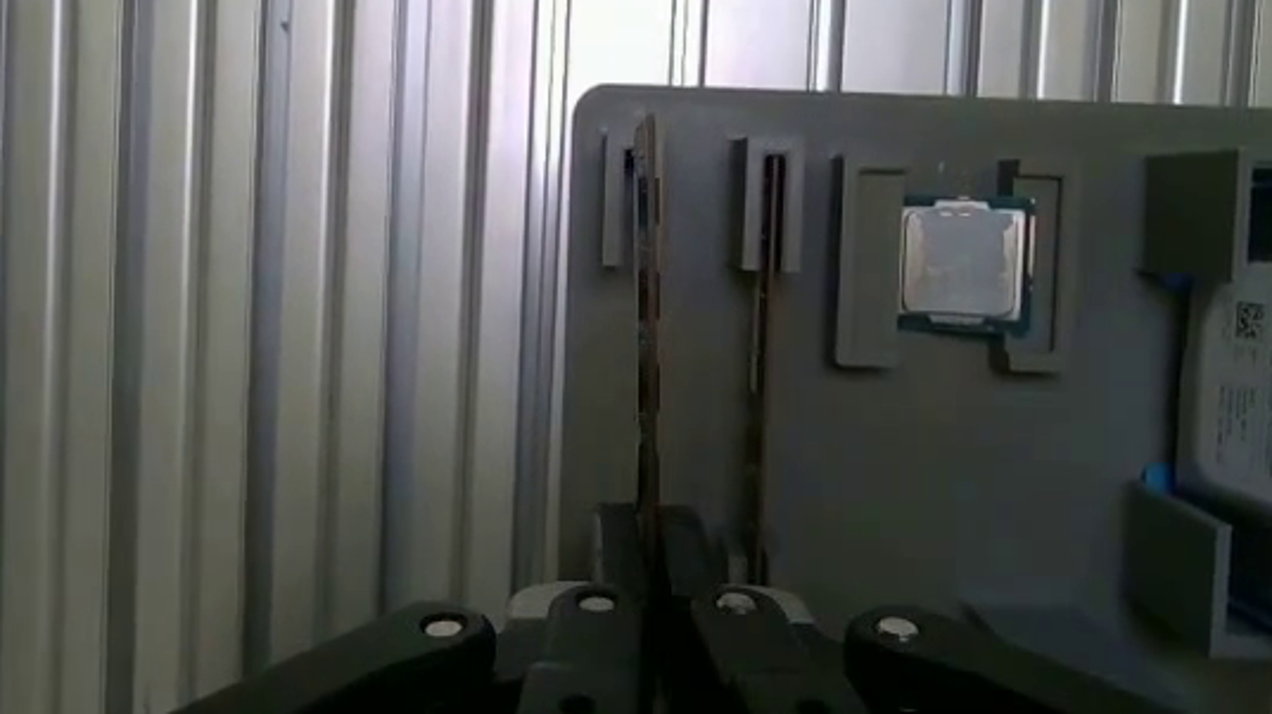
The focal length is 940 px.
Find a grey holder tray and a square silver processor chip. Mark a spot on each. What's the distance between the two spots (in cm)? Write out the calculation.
Grey holder tray: at (948, 473), depth ≈ 26.3 cm
Square silver processor chip: at (964, 276), depth ≈ 25.1 cm
Gap in the image plane ≈ 5.6 cm
Depth gap = 26.3 − 25.1 = 1.2 cm
Distance = √(gap in the image plane² + depth gap²) = √(5.6² + 1.2²) = 5.7 cm
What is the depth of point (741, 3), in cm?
26.4
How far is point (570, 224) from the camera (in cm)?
26.2
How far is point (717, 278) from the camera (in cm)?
26.0
